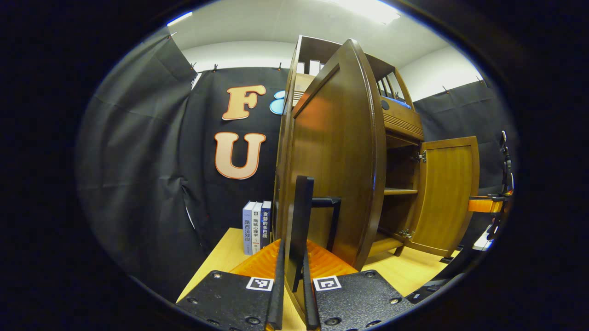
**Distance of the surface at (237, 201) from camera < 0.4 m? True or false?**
false

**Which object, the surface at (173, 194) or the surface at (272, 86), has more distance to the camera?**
The farther one is the surface at (272, 86).

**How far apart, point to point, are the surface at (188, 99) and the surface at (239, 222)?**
Estimated: 1.018 m.

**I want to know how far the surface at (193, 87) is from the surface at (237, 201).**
Looks like 0.993 m.

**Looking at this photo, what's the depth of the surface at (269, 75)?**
0.854 m, roughly.

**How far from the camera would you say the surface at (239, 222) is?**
That's 0.855 m.

